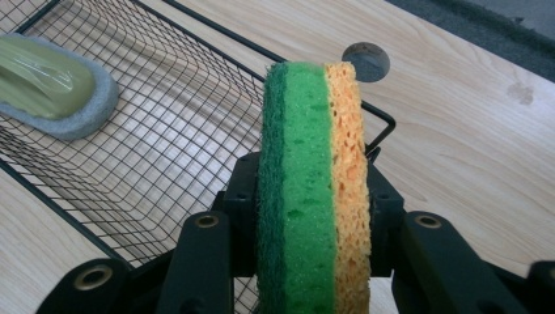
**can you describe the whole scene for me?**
a dark gripper is holding a layered sponge in green and orange-yellow above a pale wood-grain table. behind it is a black wire mesh basket with a green-handled scrubber in it. there's a round hole in the table near the basket, and a dark grey surface shows in the top right corner.

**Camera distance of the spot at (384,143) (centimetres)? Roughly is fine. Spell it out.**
twenty-six centimetres

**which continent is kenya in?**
kenya is in africa.

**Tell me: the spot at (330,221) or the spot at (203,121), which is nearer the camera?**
the spot at (330,221)

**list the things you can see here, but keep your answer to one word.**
sponge, scrubber, basket, table, gripper

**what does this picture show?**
a gripper holding a green and orange-yellow sponge over a light wood-grain table, next to a wire basket with a scrubber in it.

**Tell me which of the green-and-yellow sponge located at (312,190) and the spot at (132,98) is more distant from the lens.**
the spot at (132,98)

